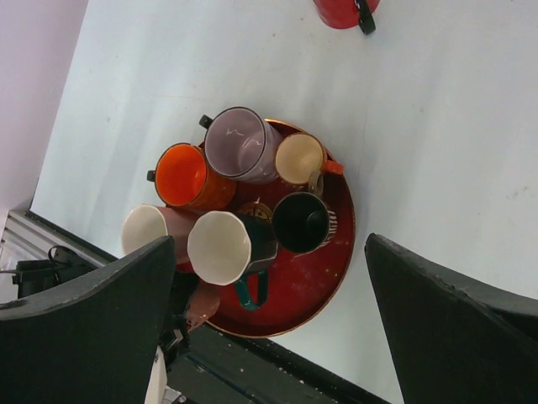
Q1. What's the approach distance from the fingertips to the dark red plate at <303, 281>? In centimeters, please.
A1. about 11.6 cm

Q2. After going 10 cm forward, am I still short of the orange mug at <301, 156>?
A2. yes

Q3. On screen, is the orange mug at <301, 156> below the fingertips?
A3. no

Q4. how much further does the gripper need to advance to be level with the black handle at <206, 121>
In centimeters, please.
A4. about 28.2 cm

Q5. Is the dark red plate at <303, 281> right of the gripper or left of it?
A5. right

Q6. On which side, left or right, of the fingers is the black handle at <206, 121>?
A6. left

